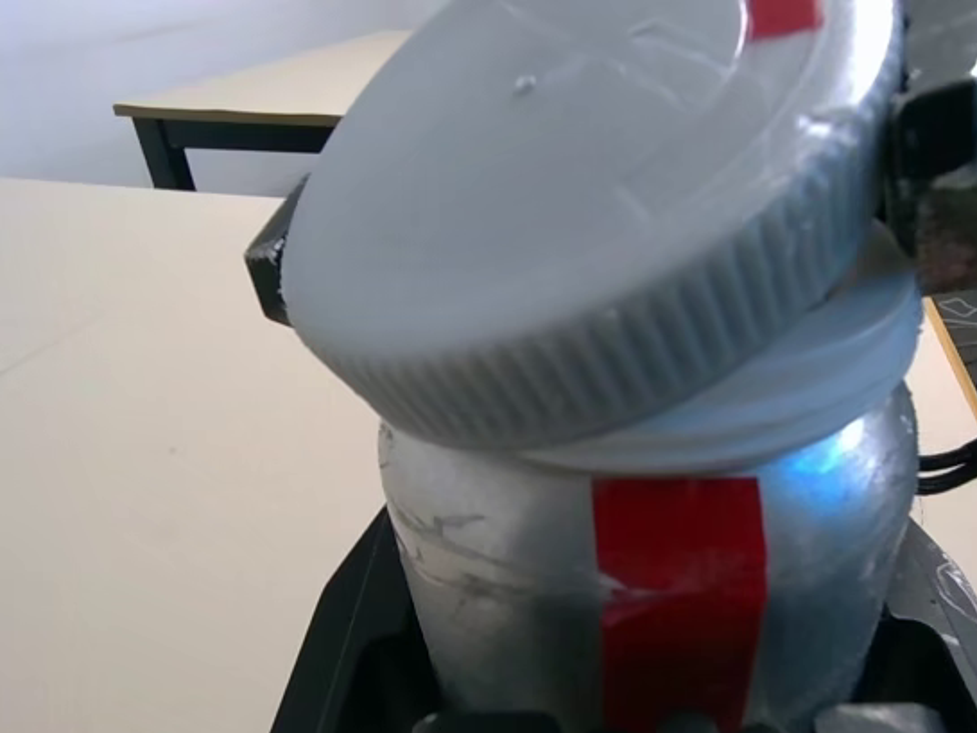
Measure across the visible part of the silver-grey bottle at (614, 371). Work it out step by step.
Physical size ≈ 5.2 cm
Edges: (334, 371), (904, 371)
Apparent size = 904 - 334 = 570 px
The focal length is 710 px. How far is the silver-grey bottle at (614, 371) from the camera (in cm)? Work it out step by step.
Distance = focal length × physical size / apparent size = 710 × 5.2 / 570 = 6.5 cm
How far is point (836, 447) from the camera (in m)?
0.065
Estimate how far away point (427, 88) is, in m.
0.077
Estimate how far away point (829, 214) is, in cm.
5.3
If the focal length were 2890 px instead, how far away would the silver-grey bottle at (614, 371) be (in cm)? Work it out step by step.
Distance = focal length × physical size / apparent size = 2890 × 5.2 / 570 = 26.4 cm
